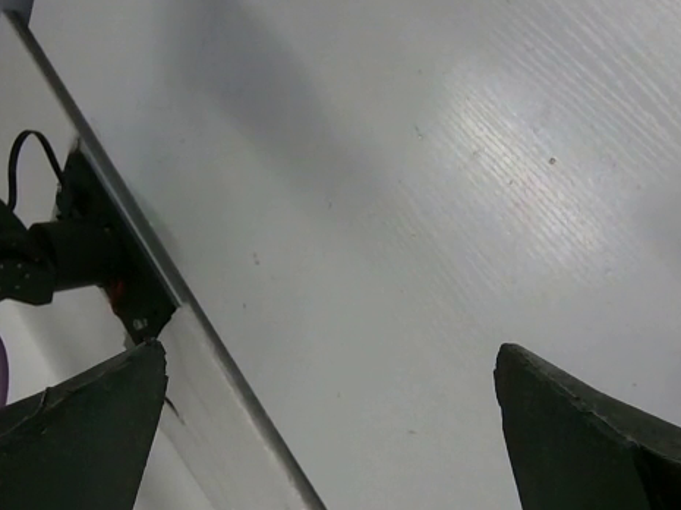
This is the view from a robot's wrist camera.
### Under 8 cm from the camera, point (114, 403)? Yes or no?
No.

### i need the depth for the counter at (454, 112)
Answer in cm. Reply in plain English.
Roughly 29.8 cm from the viewpoint.

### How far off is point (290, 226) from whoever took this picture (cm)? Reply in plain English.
Close to 38.9 cm.

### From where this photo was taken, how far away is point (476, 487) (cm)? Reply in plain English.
Depth: 32.0 cm.

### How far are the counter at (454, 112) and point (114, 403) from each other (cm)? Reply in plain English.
Around 23.3 cm.

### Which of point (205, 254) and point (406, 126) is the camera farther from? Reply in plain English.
It's point (205, 254).

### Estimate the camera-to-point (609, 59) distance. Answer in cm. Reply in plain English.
Point (609, 59) sits about 24.7 cm away.

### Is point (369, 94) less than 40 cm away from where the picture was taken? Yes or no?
Yes.

